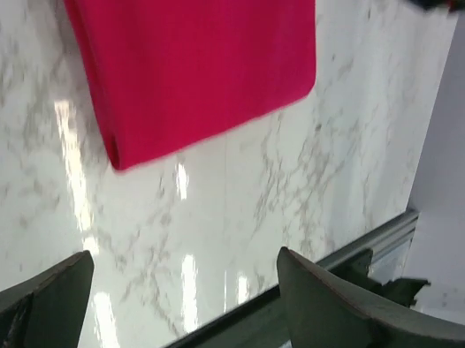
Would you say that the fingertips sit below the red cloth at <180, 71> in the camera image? Yes.
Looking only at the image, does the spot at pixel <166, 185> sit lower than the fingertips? No.
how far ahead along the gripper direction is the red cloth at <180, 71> Something like 6.9 in.
